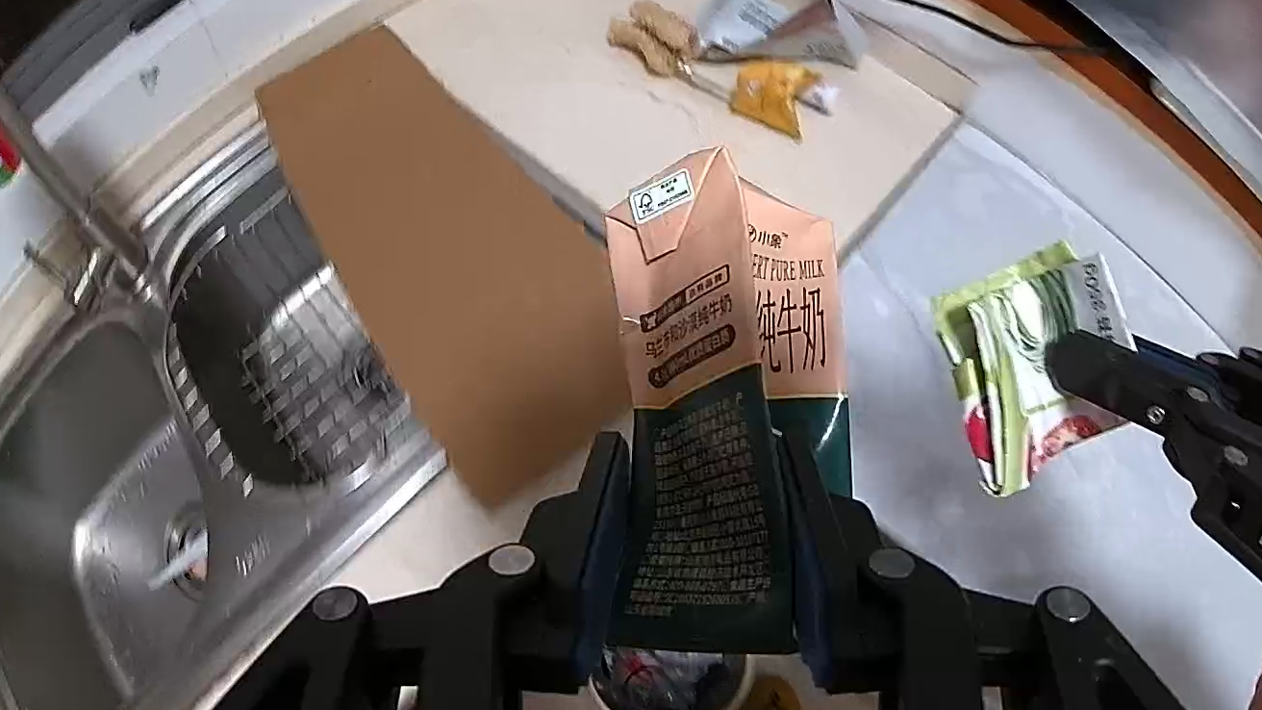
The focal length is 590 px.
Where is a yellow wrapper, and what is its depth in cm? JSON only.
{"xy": [771, 93], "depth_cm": 44.3}
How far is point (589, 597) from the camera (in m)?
0.072
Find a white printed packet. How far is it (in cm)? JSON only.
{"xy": [743, 14], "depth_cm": 53.2}
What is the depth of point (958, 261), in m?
0.423
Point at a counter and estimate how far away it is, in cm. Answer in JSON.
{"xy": [521, 84], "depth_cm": 47.7}
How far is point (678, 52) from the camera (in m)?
0.483
